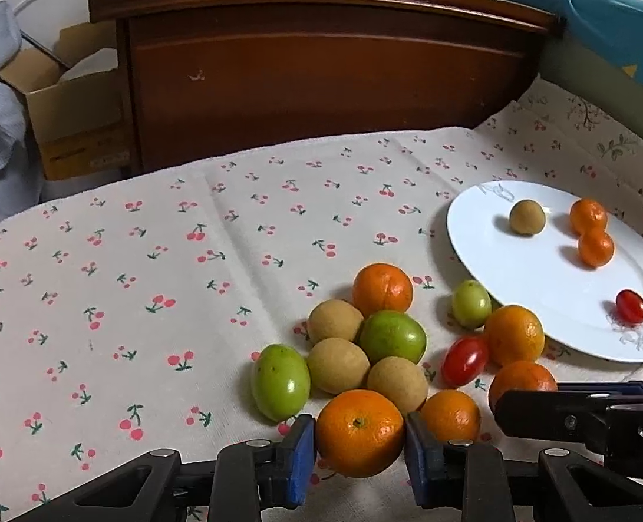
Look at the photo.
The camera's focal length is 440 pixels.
[request] In terms of distance to the camera, which is greater: pixel (434,119) or pixel (110,286)?
[reply] pixel (434,119)
[request] In terms of distance to the camera, which is greater: pixel (426,319) or pixel (438,254)?
[reply] pixel (438,254)
[request] In terms of distance to the camera, which is greater: pixel (454,213) or pixel (299,371)?
[reply] pixel (454,213)
[request] What's the distance to pixel (256,253) from the camera position (centimetres)? Leave out the unit.
[reply] 28.2
[request] Now find how far pixel (434,119) is from pixel (299,371). Measure in centimetres. Leave out the unit.
[reply] 38.4
[request] Estimate the distance that separates pixel (110,286) and pixel (438,254). Measure in centimetres. Leave out the unit.
[reply] 21.8
